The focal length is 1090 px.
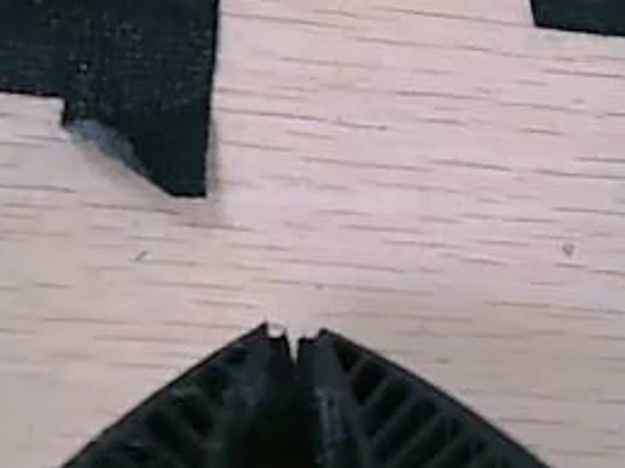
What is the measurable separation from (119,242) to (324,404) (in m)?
0.04

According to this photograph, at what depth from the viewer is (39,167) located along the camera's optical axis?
14.3 cm

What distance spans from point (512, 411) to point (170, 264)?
49 millimetres

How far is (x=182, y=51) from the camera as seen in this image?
14.7cm

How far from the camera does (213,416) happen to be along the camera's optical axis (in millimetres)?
116

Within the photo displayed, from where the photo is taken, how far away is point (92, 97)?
145 mm

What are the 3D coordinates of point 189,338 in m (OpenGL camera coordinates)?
(-0.016, -0.013, -0.141)

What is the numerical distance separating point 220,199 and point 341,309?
0.071 ft

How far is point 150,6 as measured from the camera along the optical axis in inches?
5.81

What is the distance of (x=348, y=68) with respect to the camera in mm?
149

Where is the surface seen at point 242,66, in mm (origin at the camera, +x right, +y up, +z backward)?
(-9, 23, -148)

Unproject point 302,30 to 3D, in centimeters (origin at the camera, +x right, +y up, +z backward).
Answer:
(-0.1, 2.8, -14.9)

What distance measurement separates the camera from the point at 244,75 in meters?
0.15

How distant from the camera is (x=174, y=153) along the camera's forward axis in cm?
14.5

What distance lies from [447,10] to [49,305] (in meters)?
0.07

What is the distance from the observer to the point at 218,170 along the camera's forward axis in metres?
0.14

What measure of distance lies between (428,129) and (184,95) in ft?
0.11
